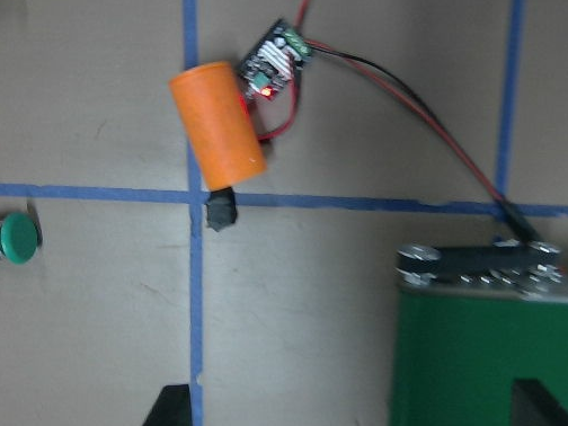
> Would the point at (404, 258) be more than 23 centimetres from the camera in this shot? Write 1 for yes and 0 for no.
1
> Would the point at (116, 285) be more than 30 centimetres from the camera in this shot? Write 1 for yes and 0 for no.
1
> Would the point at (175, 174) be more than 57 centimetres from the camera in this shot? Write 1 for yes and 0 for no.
0
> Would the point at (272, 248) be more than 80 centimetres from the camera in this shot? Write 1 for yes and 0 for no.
0
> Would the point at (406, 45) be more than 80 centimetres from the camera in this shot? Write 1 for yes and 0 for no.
0
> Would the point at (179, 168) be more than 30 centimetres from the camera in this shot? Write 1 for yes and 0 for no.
1
